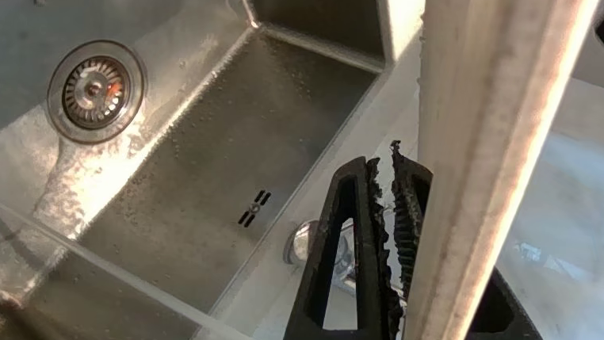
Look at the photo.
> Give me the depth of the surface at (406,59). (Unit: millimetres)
Around 676 mm.
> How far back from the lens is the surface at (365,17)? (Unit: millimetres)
It's about 613 mm away.
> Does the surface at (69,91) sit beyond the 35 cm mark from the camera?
Yes.
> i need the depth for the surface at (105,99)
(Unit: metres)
It's about 0.59 m away.
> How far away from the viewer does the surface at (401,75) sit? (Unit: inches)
About 27 in from the camera.
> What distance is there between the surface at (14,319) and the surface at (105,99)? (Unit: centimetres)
~26 cm
